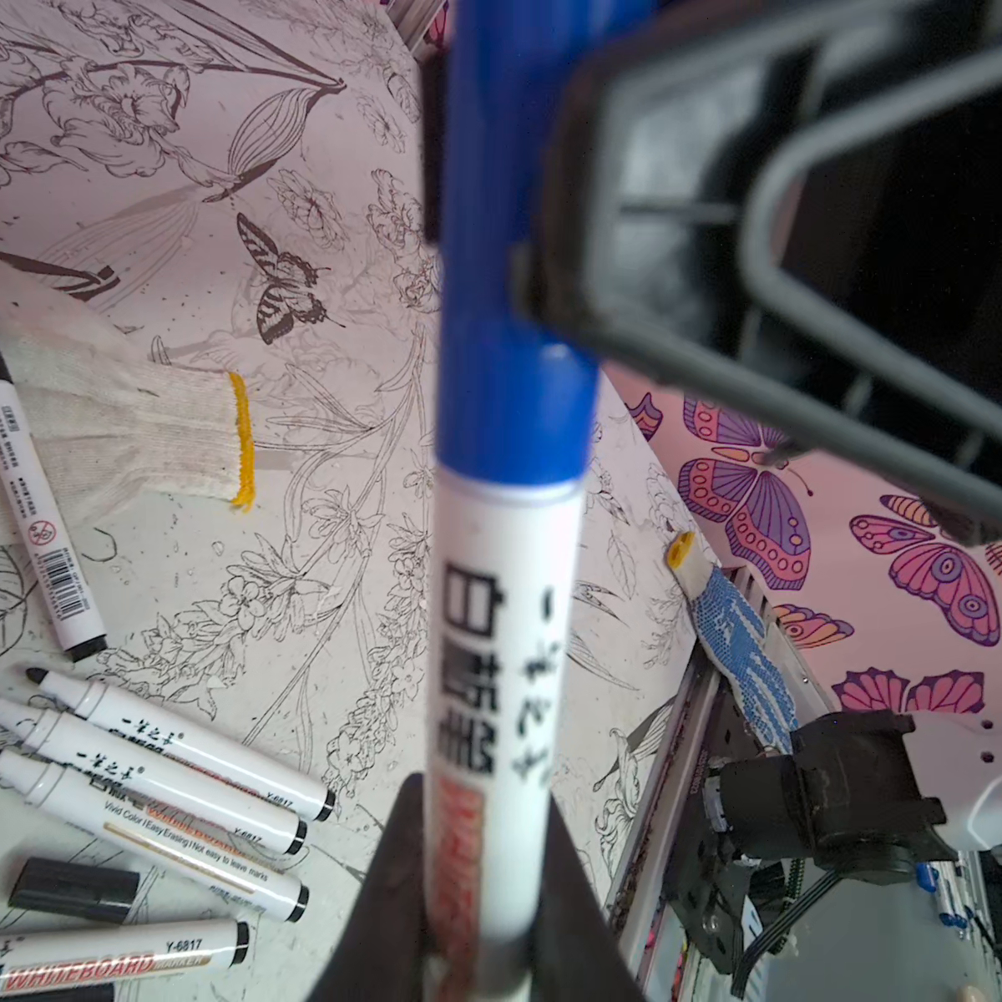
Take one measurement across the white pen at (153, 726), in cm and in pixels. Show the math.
True span ≈ 12.6 cm
Edge pixels: (26, 671), (334, 806)
Span in the image = sqrt((334 - 26)^2 + (806 - 671)^2) = 336 px
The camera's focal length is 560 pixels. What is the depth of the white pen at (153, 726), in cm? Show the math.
Depth = focal length * true span / span in the image = 560 * 12.6 / 336 = 21.0 cm
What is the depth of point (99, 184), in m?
0.299
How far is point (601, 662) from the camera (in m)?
0.430
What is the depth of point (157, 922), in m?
0.201
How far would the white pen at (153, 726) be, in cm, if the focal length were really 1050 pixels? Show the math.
Depth = focal length * true span / span in the image = 1050 * 12.6 / 336 = 39.4 cm
